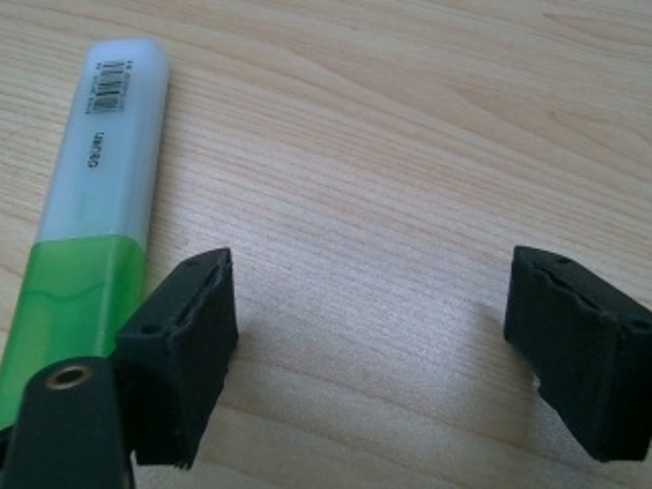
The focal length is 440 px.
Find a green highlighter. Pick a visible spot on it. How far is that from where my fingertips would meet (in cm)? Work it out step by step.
Where the fingertips would meet: at (368, 270), depth ≈ 11.2 cm
Green highlighter: at (80, 292), depth ≈ 9.6 cm
Ahead = object depth − fingertip depth = 9.6 − 11.2 = -1.6 cm
Right of the fingertips ≈ -6.4 cm
Down from the fingertips ≈ 0.4 cm
Distance = √(ahead² + right² + down²) = √((-1.6)² + (-6.4)² + 0.4²) = 6.6 cm
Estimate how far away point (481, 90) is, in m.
0.152
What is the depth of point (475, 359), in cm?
10.5
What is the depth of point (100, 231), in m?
0.104
